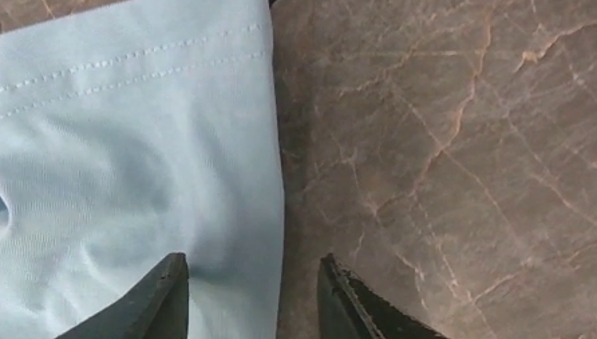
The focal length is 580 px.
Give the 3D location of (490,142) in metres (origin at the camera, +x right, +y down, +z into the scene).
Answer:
(0.052, -0.007, 0.162)

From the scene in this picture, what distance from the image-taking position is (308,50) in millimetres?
167

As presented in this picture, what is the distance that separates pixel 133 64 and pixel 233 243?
0.190ft

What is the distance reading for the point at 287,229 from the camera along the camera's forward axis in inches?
6.48

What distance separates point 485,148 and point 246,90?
0.219 ft

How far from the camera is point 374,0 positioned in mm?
167

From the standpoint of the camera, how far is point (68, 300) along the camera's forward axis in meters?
0.166

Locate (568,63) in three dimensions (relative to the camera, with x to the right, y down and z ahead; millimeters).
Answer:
(72, -28, 161)

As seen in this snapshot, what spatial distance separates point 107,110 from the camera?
0.530ft

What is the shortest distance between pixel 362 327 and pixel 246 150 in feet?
0.255

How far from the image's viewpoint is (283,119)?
167 mm

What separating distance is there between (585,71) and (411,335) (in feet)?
0.344

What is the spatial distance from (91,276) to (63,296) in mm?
11

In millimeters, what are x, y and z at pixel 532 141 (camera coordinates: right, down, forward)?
(62, -7, 161)

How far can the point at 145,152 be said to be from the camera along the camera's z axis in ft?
0.532

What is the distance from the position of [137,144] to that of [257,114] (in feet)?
0.116

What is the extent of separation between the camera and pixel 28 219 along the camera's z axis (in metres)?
0.159

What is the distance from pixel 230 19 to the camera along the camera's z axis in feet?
0.533
